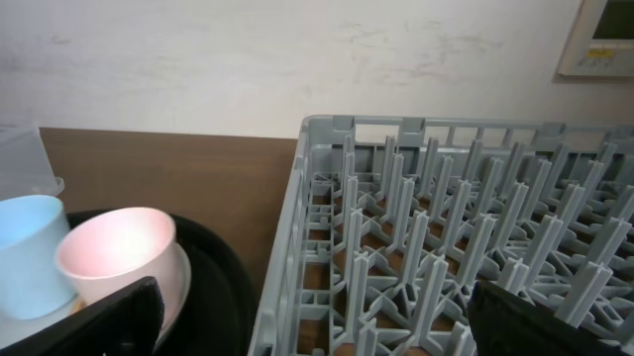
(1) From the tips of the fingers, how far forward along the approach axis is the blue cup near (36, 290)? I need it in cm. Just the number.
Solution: 11.8
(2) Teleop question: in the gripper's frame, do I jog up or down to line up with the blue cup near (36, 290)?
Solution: down
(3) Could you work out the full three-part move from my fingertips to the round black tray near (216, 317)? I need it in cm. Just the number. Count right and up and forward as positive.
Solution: -8.5, -15.5, +12.9
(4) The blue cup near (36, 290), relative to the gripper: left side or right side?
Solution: left
